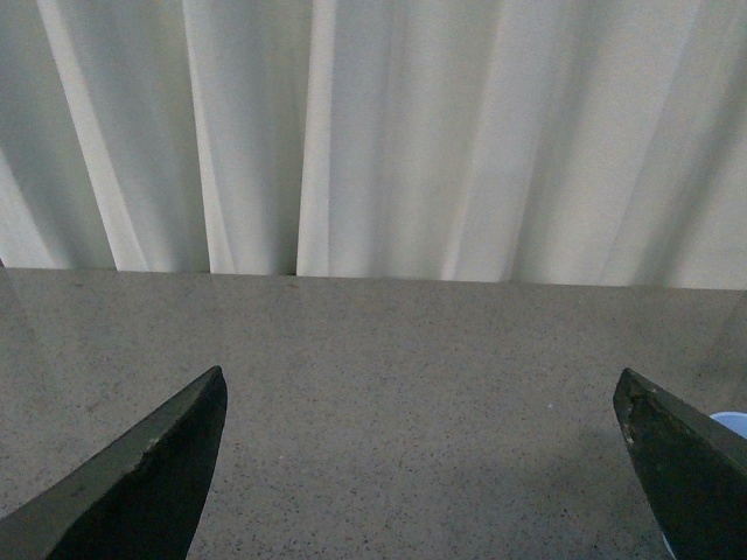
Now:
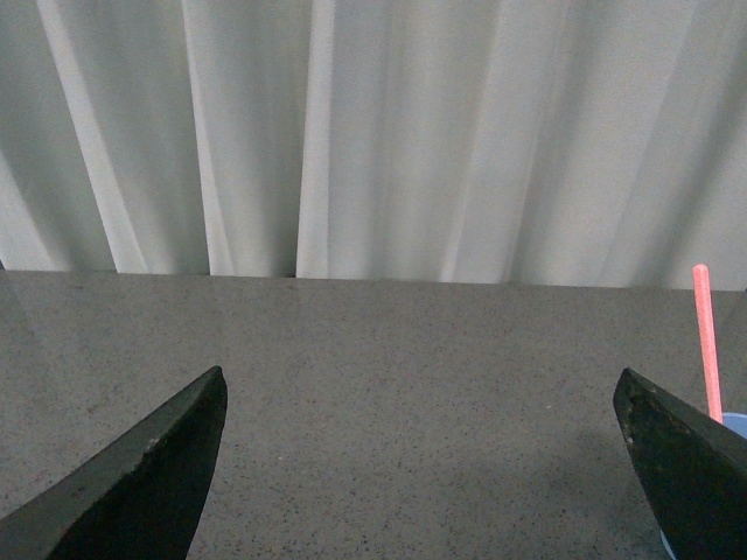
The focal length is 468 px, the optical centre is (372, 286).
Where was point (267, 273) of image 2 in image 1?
[268, 271]
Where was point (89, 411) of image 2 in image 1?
[89, 409]
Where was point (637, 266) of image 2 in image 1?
[639, 265]
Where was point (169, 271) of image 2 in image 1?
[169, 269]
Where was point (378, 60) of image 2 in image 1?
[380, 57]
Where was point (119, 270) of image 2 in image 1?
[119, 267]
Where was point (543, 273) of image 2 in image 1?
[544, 272]
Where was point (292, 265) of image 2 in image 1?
[292, 263]
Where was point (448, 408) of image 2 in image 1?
[449, 407]
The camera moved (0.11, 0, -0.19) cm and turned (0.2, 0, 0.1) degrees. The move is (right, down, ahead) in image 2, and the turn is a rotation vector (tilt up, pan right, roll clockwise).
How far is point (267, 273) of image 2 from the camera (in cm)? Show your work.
Same point in image 1: (268, 271)
Lens distortion: small
Without the rotation = (268, 271) rotated by (-0.2, 0, -0.1) degrees = (268, 273)
Parallax in x = 268 − 267 = 1 px, too small to triangulate
Estimated depth ≈ 68.1 cm
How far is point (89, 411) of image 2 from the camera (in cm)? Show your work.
Same point in image 1: (89, 409)
Lens distortion: small
Without the rotation = (89, 409) rotated by (-0.2, 0, -0.1) degrees = (89, 411)
Parallax in x = 89 − 89 = 0 px, too small to triangulate
Estimated depth ≈ 44.5 cm
